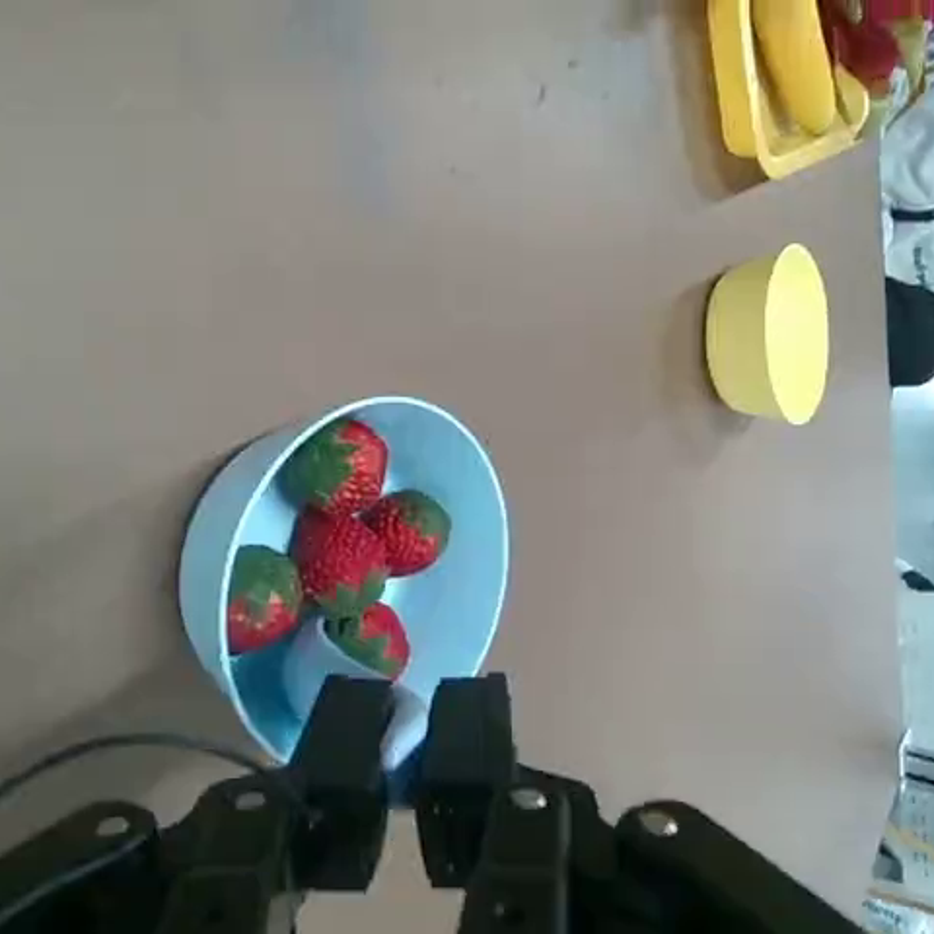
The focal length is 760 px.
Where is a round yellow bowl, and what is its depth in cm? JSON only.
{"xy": [765, 335], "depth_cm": 45.4}
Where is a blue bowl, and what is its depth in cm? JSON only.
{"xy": [446, 604], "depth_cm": 28.5}
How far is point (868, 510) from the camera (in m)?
0.806
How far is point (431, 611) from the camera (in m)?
0.285
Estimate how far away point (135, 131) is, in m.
0.220
